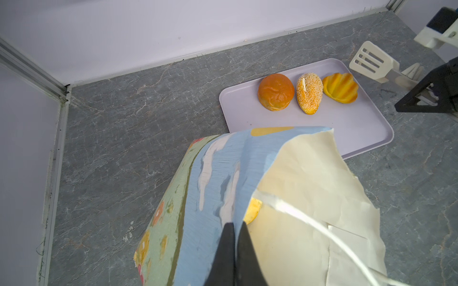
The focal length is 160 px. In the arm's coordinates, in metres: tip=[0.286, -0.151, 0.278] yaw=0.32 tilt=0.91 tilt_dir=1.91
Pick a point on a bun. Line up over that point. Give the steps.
Bun: at (275, 90)
Going straight down, the gripper lands at: (232, 226)
Offset right in the image ≈ 0.109 m
Offset up in the image ≈ 0.282 m
Image right, in the arm's axes = (cos(yaw), sin(yaw)) = (cos(0.32), sin(0.32)) = (0.949, 0.315)
Image up, in the arm's axes = (-sin(yaw), cos(yaw)) = (-0.315, 0.949)
Move = offset right * image right + offset up * image up = 0.109 * (0.949, 0.315) + 0.282 * (-0.315, 0.949) = (0.015, 0.302) m
Goal = tip + move = (0.286, -0.151) + (0.015, 0.302) = (0.301, 0.151) m
Length of the move = sqrt(0.015^2 + 0.302^2) = 0.302 m
Lined up to begin with (within 0.02 m)? 0.302 >= 0.02, so no
